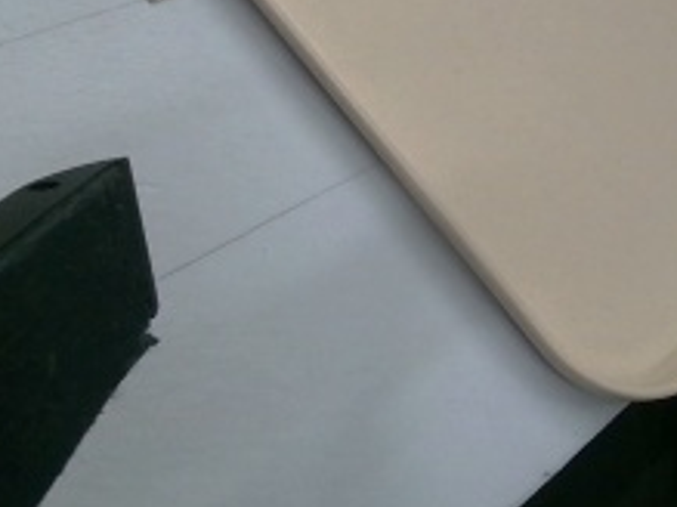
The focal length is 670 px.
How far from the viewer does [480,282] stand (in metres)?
0.204

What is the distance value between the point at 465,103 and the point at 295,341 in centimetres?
10.5

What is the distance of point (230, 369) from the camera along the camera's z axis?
0.598 feet

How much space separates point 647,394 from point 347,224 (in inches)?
3.99

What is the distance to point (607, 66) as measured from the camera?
0.250 m

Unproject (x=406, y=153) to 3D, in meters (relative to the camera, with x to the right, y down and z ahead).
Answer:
(0.023, -0.033, 0.219)

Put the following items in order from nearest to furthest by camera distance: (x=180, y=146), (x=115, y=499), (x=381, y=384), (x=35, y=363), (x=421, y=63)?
1. (x=35, y=363)
2. (x=115, y=499)
3. (x=381, y=384)
4. (x=180, y=146)
5. (x=421, y=63)

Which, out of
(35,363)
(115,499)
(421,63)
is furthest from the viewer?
(421,63)

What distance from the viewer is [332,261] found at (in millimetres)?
201

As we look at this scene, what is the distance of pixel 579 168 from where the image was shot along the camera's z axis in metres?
0.226

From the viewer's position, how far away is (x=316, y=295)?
0.639 feet

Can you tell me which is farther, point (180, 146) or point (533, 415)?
point (180, 146)

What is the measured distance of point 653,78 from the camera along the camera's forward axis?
252 mm

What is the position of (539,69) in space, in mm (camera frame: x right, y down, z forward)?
(76, -69, 244)

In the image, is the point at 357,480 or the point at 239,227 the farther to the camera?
the point at 239,227

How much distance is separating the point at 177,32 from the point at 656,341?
7.32 inches

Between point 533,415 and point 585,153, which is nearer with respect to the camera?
point 533,415

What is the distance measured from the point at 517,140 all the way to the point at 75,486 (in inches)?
6.54

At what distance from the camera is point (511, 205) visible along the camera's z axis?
0.706ft

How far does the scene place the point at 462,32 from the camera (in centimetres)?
24.7

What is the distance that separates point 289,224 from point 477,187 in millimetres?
62

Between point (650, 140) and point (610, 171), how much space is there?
0.026m

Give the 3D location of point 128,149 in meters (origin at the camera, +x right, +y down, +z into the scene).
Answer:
(-0.061, -0.031, 0.208)
